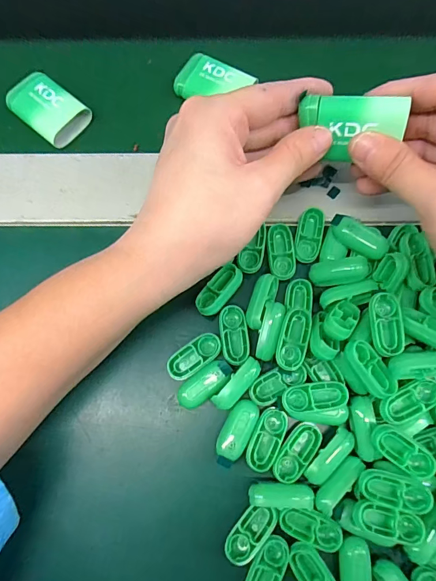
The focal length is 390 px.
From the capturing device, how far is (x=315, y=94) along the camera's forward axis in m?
0.198

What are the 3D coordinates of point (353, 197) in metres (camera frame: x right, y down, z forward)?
(0.087, -0.060, 0.254)

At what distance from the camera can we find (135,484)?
0.220 metres

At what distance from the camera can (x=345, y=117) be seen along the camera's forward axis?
0.636 feet

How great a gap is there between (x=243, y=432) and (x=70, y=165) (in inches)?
7.82

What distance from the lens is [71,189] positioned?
0.841 ft

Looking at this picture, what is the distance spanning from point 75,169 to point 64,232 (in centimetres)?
4.2

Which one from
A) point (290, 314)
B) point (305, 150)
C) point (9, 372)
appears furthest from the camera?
point (290, 314)

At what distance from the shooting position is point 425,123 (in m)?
0.198

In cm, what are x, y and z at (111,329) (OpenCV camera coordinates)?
(-4.7, 1.7, 17.5)

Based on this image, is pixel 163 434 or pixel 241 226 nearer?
pixel 241 226

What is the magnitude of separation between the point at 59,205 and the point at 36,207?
0.050 ft

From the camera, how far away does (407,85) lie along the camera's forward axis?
0.187 m

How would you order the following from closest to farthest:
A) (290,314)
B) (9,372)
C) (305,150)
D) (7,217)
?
(9,372)
(305,150)
(290,314)
(7,217)

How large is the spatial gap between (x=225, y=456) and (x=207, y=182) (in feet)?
0.463

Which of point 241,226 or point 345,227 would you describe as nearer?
point 241,226

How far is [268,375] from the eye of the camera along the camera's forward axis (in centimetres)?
22.4

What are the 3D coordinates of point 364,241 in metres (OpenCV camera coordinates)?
(0.085, -0.028, 0.228)

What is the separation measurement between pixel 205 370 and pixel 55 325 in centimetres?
8.7

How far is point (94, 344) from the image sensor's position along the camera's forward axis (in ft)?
0.575

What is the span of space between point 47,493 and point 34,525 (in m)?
0.016

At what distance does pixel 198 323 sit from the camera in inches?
9.30

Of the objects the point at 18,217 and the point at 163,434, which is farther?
the point at 18,217
